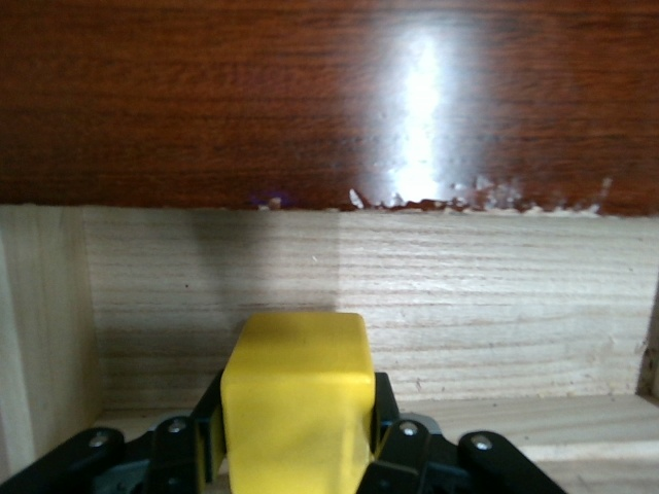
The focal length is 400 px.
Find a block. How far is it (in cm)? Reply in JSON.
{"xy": [299, 396], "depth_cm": 12.6}
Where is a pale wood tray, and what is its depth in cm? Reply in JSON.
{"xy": [494, 309], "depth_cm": 21.0}
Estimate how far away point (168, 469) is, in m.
0.09
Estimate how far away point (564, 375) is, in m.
0.22
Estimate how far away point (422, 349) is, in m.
0.21
